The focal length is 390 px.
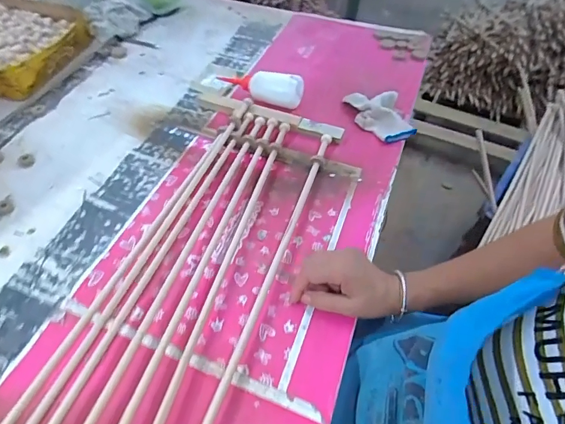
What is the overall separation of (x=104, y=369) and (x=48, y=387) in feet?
0.191

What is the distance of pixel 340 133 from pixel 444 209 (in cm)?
81.2

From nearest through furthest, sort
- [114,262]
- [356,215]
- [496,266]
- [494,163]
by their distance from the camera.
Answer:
1. [496,266]
2. [114,262]
3. [356,215]
4. [494,163]

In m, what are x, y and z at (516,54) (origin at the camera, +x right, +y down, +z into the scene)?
(0.877, -0.596, 1.537)

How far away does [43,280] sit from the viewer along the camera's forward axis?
1.644ft

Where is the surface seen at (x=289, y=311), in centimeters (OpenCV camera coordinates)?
(0.7, 12.5, 49.5)

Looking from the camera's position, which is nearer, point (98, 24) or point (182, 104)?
point (182, 104)

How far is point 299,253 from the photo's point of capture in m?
0.559

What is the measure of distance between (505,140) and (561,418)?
5.069ft

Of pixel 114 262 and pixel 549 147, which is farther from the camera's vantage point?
pixel 549 147

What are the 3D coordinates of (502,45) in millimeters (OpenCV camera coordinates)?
(820, -625, 1528)

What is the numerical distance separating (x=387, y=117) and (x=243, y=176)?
0.286 meters

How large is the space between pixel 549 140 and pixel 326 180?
0.769 metres

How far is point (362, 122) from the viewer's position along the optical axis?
732 millimetres

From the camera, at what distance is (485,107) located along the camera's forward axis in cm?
164.4

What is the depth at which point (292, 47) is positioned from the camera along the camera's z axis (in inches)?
35.51

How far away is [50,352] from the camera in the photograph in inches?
17.40

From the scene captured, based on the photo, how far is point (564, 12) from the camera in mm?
1418

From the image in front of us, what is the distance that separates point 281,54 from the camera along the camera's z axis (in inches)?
35.56

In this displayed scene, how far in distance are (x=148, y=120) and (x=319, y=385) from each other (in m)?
0.546

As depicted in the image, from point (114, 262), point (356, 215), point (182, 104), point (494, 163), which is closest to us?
point (114, 262)

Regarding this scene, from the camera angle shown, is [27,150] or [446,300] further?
[27,150]

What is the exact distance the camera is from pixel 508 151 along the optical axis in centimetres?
153.8
